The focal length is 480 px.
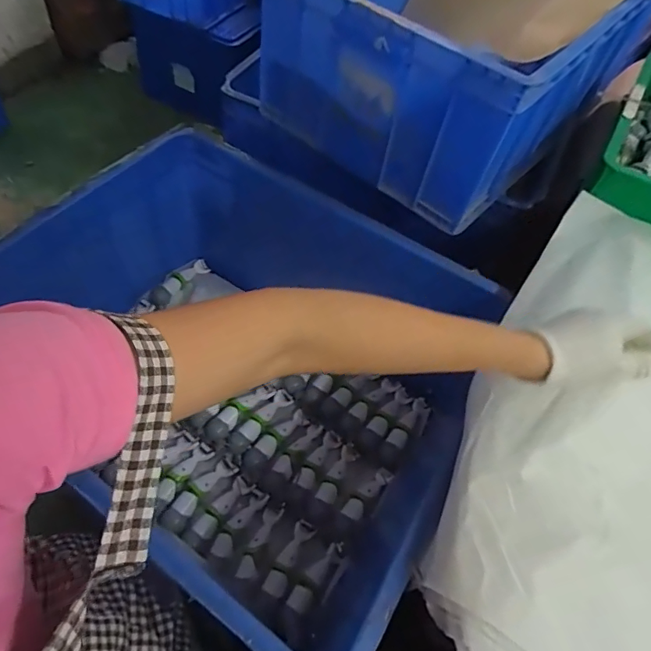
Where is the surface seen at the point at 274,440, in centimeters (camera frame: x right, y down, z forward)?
(-8.4, 18.6, 77.2)

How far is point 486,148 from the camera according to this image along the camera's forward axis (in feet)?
1.901

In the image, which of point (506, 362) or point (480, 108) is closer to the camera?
point (506, 362)

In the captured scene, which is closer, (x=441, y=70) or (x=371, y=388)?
(x=441, y=70)

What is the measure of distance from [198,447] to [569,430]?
527 millimetres

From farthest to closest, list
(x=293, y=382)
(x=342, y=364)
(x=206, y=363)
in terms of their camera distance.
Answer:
(x=293, y=382)
(x=342, y=364)
(x=206, y=363)

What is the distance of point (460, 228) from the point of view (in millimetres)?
680

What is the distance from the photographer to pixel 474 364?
0.405 metres

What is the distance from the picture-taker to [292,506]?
2.380 ft

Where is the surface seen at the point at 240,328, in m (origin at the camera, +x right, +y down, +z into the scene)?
(-0.059, 0.002, 0.323)

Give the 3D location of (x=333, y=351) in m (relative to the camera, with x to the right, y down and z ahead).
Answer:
(0.005, 0.019, 0.359)

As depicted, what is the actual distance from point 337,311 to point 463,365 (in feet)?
0.404

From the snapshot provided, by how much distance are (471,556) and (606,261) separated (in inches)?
15.77

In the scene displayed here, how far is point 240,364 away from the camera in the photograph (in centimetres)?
32.0

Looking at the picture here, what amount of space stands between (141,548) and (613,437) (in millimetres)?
426

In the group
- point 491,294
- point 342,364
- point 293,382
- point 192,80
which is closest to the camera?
point 342,364

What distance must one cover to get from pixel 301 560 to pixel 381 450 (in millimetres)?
207

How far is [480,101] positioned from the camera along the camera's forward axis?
0.547m

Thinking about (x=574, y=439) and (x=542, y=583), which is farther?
(x=574, y=439)

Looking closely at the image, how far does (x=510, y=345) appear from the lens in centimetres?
39.5

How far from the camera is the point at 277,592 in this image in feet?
2.150

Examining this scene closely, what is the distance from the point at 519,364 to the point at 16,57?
206.9 cm

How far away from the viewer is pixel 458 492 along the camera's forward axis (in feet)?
1.443
